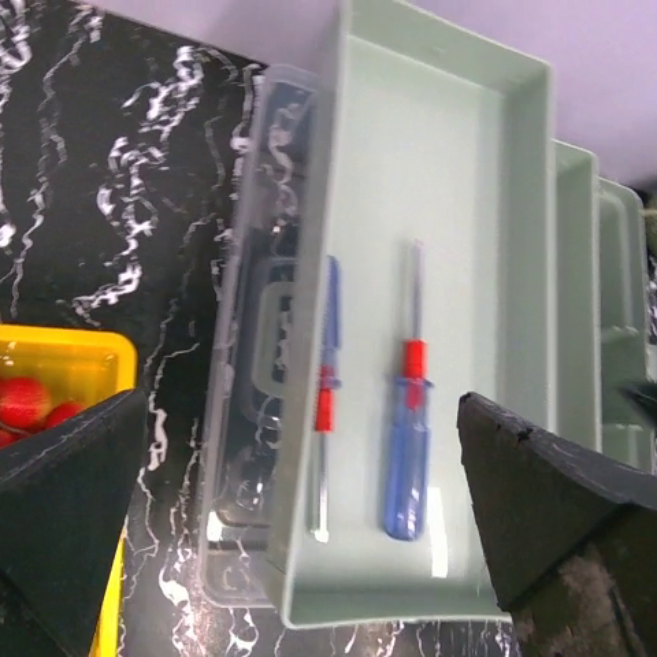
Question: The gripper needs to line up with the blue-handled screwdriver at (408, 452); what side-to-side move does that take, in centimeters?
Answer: 6.3 to the right

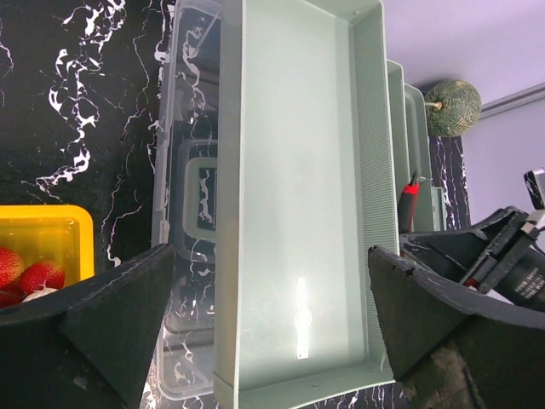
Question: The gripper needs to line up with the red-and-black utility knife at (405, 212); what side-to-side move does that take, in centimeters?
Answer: 16.7 to the right

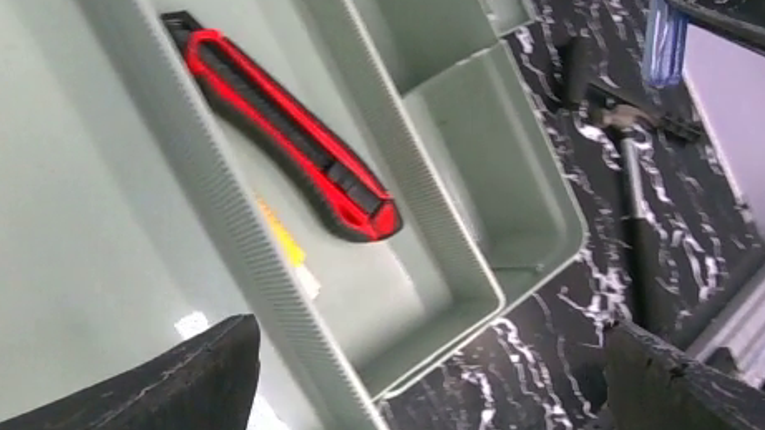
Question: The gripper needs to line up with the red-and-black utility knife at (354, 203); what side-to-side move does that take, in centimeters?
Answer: 4.3 to the left

